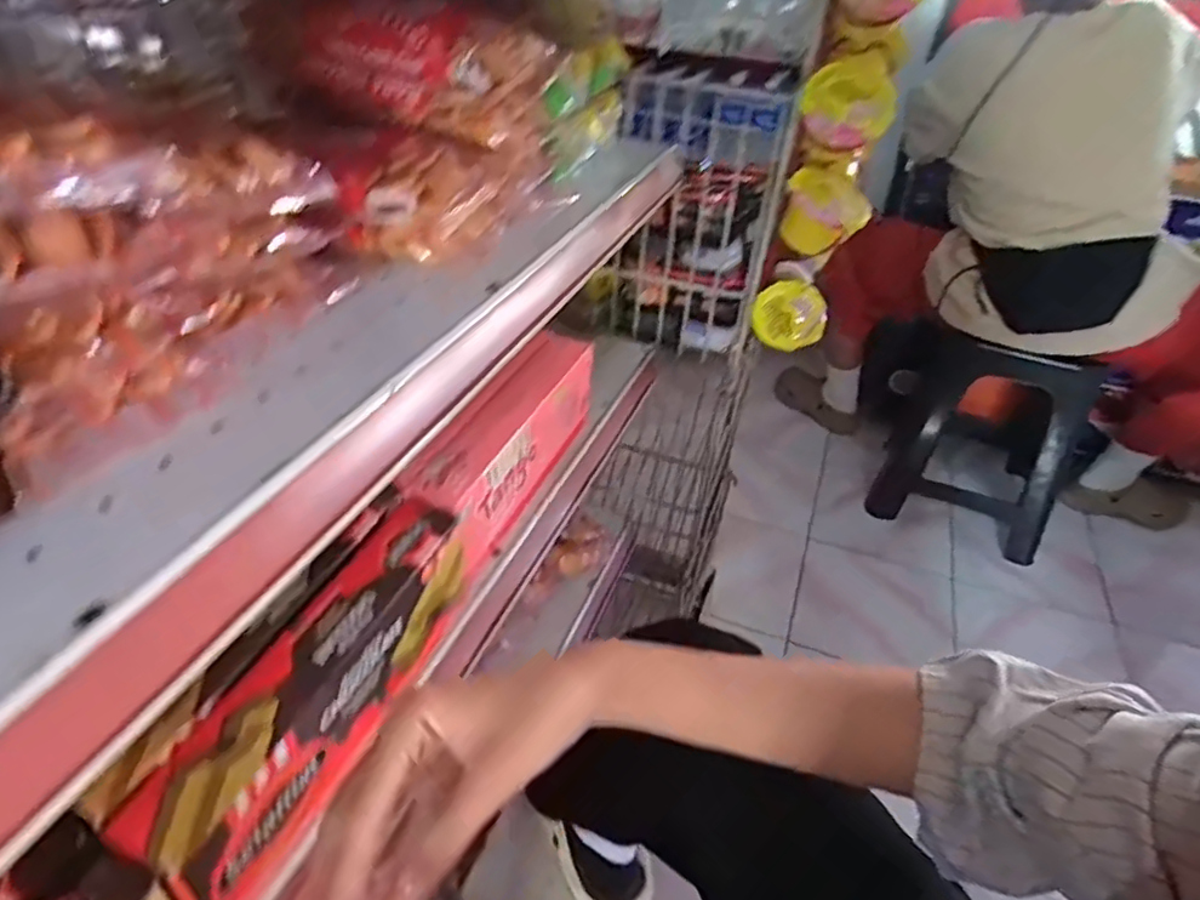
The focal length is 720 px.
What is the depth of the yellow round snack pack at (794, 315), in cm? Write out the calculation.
Edges: (750, 316), (827, 316)
Real size: about 7.4 cm
Size in pixels = 827 - 750 = 77 px
Distance = focal length * real size / size in pixels = 720 * 7.4 / 77 = 69.2 cm
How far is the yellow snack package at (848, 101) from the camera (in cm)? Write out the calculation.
Edges: (848, 55), (848, 150)
Real size: about 7.7 cm
Size in pixels = 150 - 55 = 95 px
Distance = focal length * real size / size in pixels = 720 * 7.7 / 95 = 58.4 cm
